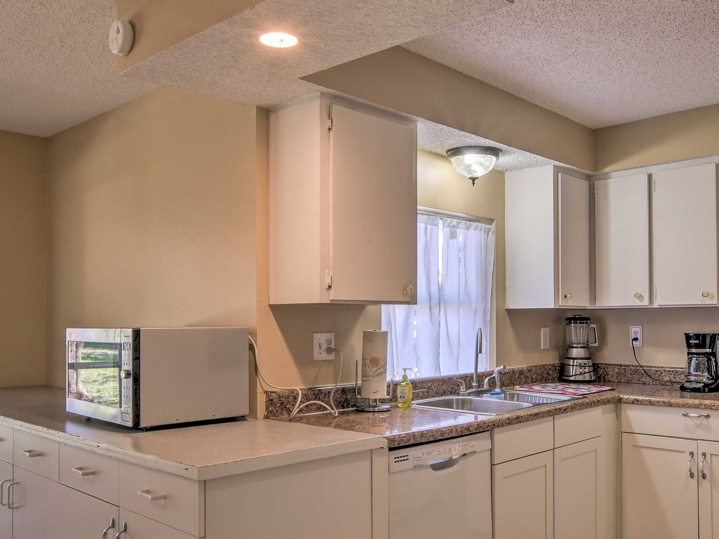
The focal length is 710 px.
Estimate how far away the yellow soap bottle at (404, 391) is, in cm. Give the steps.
Edge pixels: (404, 369), (404, 407)
True size ≈ 16.8 cm
Size in pixels = 407 − 369 = 38 px
Distance from the camera = focal length × true size / size in pixels = 710 × 16.8 / 38 = 313.9 cm
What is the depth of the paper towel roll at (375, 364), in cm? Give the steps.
Edge pixels: (374, 329), (373, 399)
True size ≈ 29.6 cm
Size in pixels = √((374 − 373)² + (399 − 329)²) = 70 px
Distance from the camera = focal length × true size / size in pixels = 710 × 29.6 / 70 = 300.2 cm
